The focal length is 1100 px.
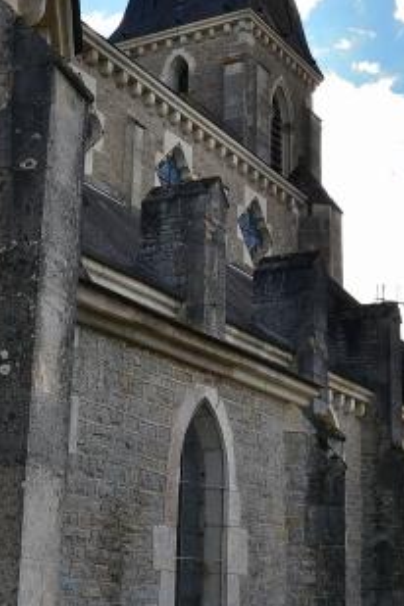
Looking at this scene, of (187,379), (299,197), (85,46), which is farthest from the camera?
(299,197)

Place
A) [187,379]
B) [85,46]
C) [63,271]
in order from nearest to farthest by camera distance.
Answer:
[63,271] < [187,379] < [85,46]

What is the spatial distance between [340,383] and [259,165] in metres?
6.47

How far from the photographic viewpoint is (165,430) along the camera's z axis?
10.7 meters

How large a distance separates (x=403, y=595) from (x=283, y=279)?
26.2ft

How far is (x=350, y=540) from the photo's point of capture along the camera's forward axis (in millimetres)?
20953

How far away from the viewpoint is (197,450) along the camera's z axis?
1172cm

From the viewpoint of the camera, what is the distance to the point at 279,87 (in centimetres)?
2980

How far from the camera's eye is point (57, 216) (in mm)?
6632

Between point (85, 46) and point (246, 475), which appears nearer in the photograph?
point (246, 475)

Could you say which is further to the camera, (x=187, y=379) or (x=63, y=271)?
(x=187, y=379)

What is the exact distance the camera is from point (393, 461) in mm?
21443

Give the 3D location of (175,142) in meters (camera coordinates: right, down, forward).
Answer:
(-0.54, -3.28, 22.29)

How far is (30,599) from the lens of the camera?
6062 mm

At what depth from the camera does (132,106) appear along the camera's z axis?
2109 centimetres

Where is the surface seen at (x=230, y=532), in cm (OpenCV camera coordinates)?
(29, 237, 1157)

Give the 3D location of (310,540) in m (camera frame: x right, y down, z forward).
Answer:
(1.30, 2.83, 13.37)

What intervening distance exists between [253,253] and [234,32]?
23.6 feet

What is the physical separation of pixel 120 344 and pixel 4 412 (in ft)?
13.0

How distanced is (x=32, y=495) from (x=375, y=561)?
16147 mm

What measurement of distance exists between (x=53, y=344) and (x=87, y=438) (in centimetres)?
324

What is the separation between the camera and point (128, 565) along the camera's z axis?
9.84 m

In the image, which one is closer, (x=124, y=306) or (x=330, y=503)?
(x=124, y=306)
